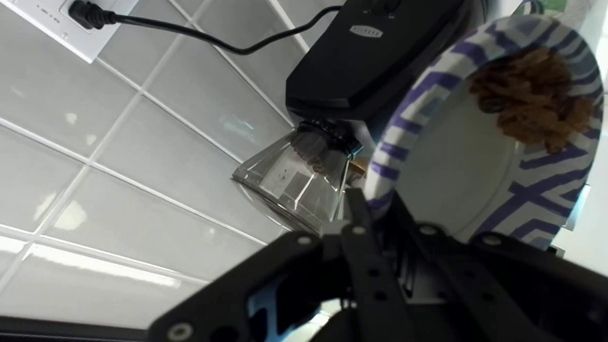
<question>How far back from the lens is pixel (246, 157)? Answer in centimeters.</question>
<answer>That's 59.7cm.</answer>
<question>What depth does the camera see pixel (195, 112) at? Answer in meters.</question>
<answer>Pixel (195, 112) sits about 0.501m away.</answer>
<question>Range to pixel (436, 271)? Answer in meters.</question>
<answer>The camera is 0.102m from pixel (436, 271).</answer>
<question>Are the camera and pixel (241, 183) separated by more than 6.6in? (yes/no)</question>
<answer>yes</answer>
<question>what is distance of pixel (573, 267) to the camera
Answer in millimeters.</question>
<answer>I'd estimate 107mm.</answer>
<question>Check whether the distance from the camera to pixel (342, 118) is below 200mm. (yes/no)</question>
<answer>no</answer>
